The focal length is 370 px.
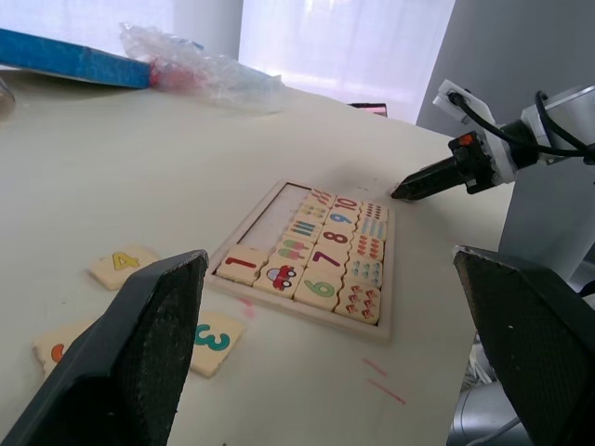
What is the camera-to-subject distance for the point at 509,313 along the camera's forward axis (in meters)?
0.075

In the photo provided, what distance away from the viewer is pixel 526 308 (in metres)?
0.071

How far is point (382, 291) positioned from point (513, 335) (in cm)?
19.0

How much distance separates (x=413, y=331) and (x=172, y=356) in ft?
0.632

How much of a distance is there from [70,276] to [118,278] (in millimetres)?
27

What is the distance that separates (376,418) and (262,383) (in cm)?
5.8

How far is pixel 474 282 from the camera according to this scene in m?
0.089

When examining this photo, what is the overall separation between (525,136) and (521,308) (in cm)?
33.1

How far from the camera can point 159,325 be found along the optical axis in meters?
0.070

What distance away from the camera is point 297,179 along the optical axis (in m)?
0.413

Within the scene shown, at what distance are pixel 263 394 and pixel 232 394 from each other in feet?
0.048

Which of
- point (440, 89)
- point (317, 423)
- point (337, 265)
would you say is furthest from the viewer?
point (440, 89)

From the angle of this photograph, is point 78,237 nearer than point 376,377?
No

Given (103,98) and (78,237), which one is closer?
(78,237)

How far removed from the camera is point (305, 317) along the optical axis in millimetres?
225

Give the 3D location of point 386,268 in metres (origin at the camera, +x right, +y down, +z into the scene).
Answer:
(0.070, 0.037, 0.288)

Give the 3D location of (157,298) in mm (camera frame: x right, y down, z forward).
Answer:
(-27, 15, 70)

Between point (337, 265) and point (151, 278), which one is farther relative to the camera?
point (337, 265)

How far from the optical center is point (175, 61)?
2.075 ft

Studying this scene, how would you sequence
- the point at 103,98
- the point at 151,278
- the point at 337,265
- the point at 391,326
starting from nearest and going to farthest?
the point at 151,278 < the point at 391,326 < the point at 337,265 < the point at 103,98

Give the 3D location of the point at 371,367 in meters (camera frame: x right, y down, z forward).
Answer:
(0.042, 0.081, 0.203)

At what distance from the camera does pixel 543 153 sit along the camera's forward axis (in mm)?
335

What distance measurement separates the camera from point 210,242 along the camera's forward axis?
0.900ft
